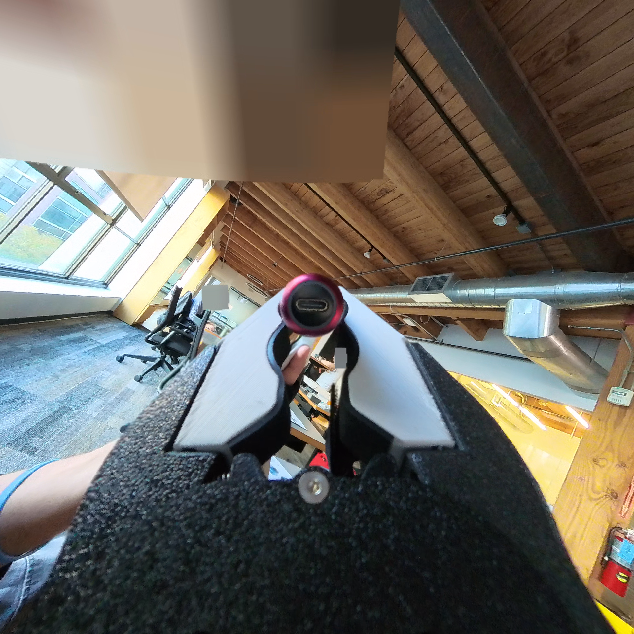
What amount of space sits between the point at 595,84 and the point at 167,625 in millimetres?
2846

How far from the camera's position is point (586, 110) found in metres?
1.800

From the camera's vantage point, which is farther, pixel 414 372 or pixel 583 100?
pixel 583 100

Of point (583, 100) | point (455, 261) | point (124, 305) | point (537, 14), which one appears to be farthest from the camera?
point (124, 305)

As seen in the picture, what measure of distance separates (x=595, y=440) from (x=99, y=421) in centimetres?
356.1

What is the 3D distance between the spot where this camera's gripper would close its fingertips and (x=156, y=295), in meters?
5.055

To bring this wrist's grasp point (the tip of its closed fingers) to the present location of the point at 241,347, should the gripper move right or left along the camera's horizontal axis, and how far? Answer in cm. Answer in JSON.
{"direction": "left", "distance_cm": 2.5}

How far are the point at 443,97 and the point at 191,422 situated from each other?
301.7 centimetres

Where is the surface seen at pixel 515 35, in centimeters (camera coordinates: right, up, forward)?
(125.7, 178.2, 168.6)

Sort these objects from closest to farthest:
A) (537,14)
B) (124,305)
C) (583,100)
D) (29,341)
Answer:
(537,14) → (583,100) → (29,341) → (124,305)

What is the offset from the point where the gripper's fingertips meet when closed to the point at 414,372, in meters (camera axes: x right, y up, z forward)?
(0.031, -0.032, -0.071)

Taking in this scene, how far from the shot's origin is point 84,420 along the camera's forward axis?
1.668 m

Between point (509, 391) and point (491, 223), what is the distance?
9.529 ft

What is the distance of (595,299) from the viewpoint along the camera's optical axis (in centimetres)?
224.9

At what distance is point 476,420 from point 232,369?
0.228ft

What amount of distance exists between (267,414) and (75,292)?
3.991 metres

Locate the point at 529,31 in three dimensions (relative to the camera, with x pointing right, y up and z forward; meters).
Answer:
(1.312, 1.761, 1.643)

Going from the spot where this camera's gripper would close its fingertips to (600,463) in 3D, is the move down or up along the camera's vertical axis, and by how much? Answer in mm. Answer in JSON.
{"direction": "down", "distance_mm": 1086}

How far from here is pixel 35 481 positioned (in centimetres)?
19.4

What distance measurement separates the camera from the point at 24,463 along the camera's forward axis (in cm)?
118.8

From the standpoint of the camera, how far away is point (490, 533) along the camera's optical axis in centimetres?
4.5

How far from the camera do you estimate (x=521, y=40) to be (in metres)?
1.694

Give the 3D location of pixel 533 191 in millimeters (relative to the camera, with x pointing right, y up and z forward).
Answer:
(1679, 979, 2066)

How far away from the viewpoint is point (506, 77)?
5.732 feet

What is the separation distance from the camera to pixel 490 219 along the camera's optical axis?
9.727ft

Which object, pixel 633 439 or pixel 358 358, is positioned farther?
pixel 633 439
